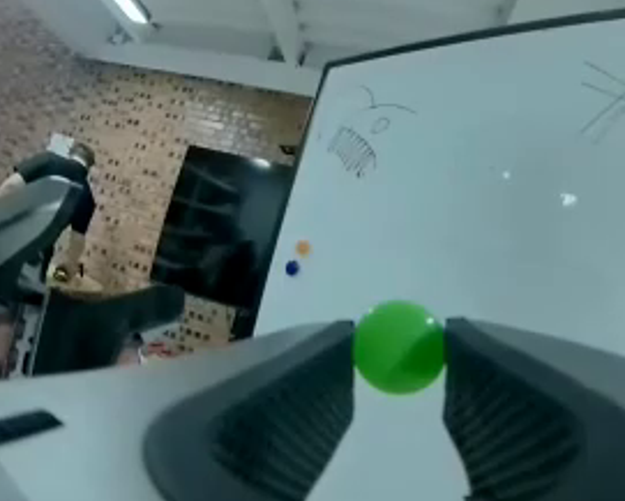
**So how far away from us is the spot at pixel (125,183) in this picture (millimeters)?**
2622 millimeters

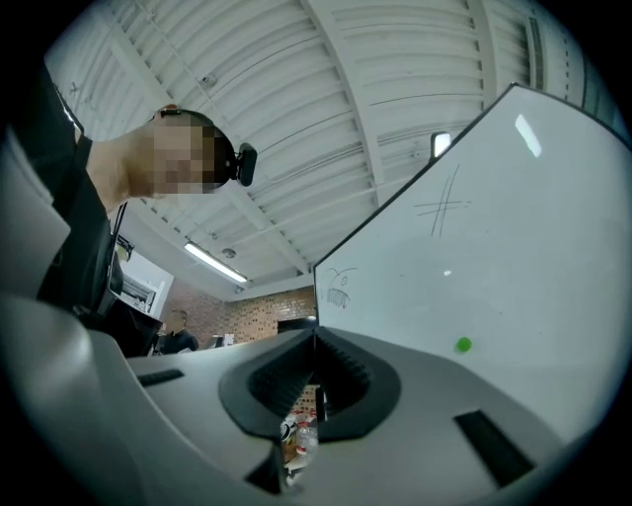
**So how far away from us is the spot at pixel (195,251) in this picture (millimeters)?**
1705 millimeters

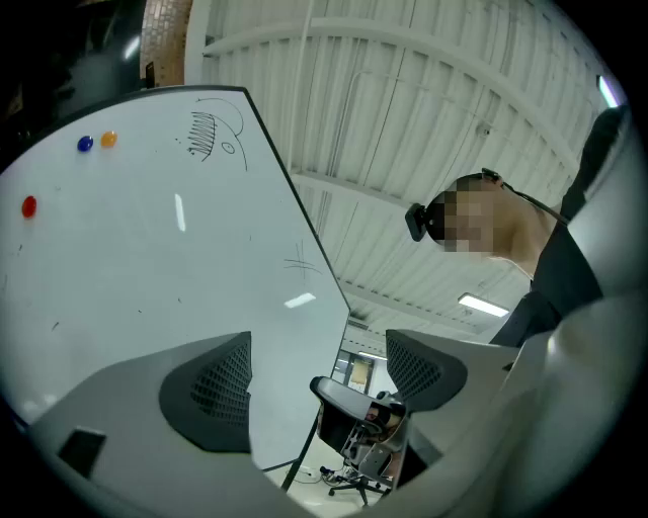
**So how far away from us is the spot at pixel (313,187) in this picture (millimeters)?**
1510 millimeters

